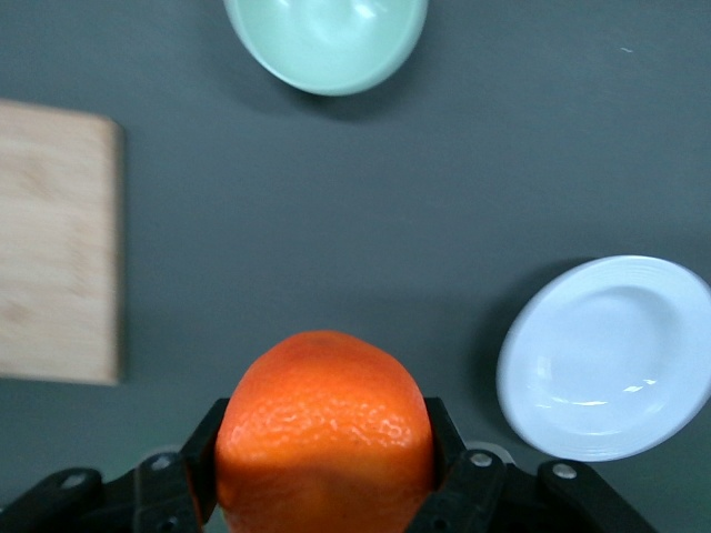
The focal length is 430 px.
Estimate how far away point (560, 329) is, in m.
0.418
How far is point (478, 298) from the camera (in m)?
0.419
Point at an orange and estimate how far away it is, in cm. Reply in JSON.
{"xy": [324, 444], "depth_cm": 11.8}
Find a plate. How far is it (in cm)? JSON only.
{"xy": [603, 374], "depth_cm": 44.1}
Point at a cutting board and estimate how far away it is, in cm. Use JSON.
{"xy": [60, 167], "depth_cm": 34.8}
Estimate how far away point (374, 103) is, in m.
0.363
